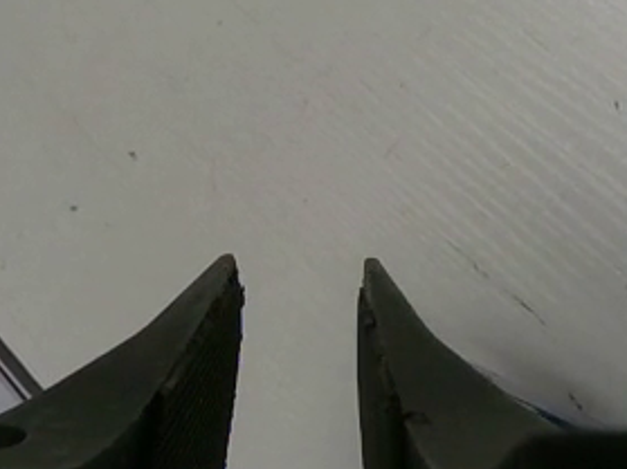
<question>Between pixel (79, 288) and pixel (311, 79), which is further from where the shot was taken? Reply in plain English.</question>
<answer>Pixel (79, 288), it's more distant.</answer>
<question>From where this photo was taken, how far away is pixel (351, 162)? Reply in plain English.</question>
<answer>28.1cm, roughly.</answer>
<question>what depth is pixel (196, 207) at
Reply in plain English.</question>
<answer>It's 31.1cm away.</answer>
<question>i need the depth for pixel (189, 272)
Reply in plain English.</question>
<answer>Around 31.4cm.</answer>
